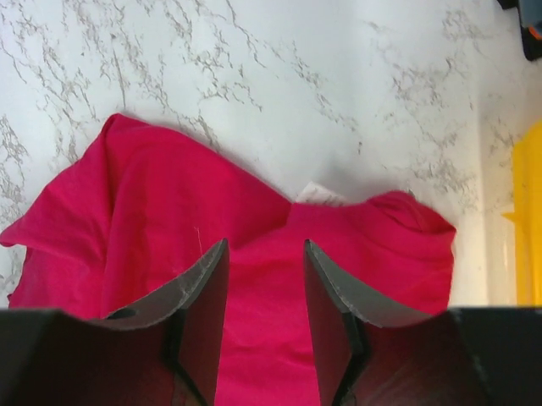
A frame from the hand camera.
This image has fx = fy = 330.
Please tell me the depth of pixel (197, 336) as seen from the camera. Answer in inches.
Around 3.4 inches.
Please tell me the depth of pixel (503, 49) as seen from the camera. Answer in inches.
Around 8.6 inches.
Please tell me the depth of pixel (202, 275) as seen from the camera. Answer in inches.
Around 4.1 inches.
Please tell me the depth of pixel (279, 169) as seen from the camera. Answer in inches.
Around 10.8 inches.
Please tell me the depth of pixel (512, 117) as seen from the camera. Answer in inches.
Around 8.8 inches.
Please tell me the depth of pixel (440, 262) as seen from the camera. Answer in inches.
Around 9.3 inches.
